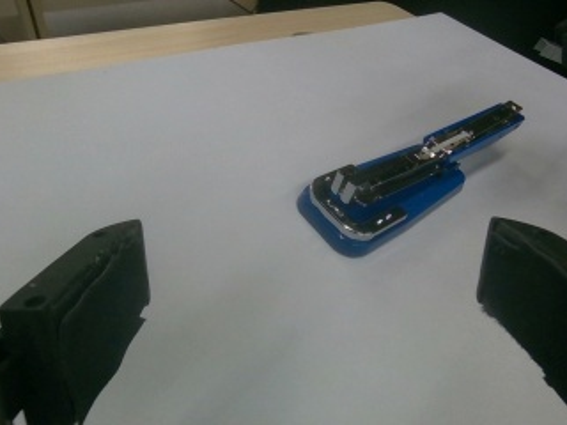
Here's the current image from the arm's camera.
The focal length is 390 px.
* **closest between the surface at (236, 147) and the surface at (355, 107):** surface at (236, 147)
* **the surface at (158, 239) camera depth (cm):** 21
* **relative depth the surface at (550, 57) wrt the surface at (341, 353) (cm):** 8
